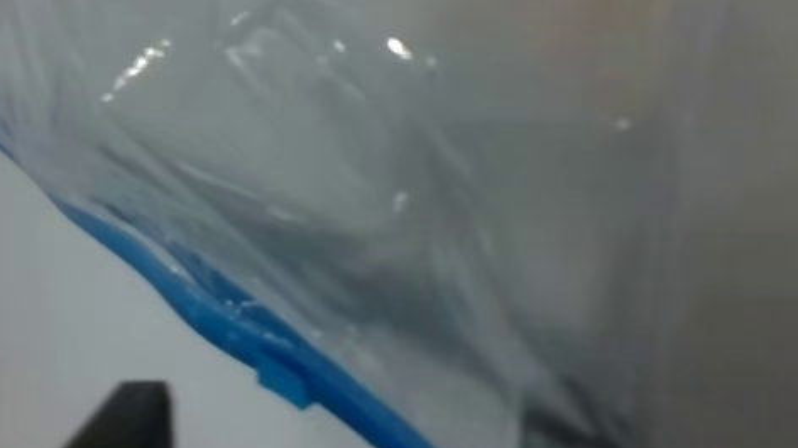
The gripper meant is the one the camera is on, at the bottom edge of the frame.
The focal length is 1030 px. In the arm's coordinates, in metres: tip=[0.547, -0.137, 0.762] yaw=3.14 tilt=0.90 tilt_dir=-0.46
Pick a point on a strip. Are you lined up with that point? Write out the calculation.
Strip: pixel (193, 289)
Going straight down, the gripper lands at: (521, 395)
Offset right in the image ≈ -0.075 m
Offset up in the image ≈ 0.007 m
Image right, in the arm's axes = (cos(yaw), sin(yaw)) = (cos(3.14), sin(3.14)) = (-1.000, 0.002)
Image up, in the arm's axes = (-sin(yaw), cos(yaw)) = (-0.002, -1.000)
Move = offset right × image right + offset up × image up = -0.075 × (-1.000, 0.002) + 0.007 × (-0.002, -1.000) = (0.075, -0.007) m
Goal = tip + move = (0.547, -0.137) + (0.075, -0.007) = (0.622, -0.144) m
Length of the move = √(0.075² + (-0.007)²) = 0.075 m
Lined up (within 0.02 m)? 0.075 ≥ 0.02, so no
